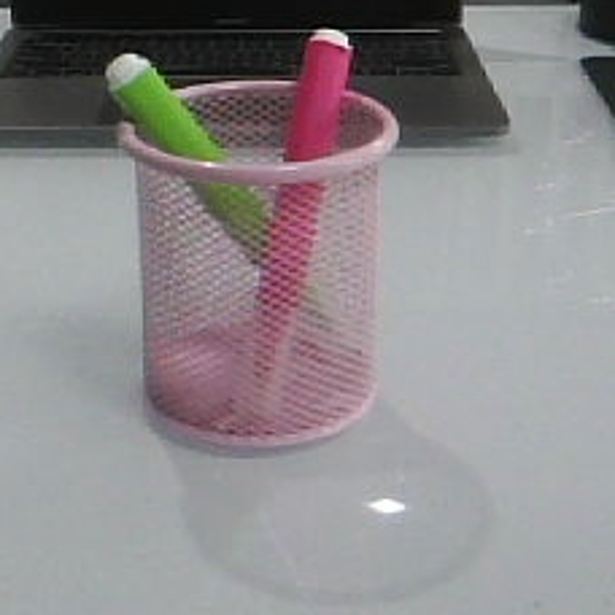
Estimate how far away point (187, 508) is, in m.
0.408
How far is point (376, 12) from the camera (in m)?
0.879
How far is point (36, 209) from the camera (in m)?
0.629
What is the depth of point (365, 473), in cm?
42.3
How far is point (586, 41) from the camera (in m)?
0.871
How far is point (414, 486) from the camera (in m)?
0.418
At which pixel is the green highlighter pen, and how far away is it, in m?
(128, 79), 0.420 m
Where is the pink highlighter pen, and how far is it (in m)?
(319, 109), 0.444 m
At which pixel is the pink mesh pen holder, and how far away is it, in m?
(260, 284), 0.407 m
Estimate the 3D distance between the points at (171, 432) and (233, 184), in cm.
9.5
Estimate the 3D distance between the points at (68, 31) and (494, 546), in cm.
58.3
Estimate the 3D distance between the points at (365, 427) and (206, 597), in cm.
10.0
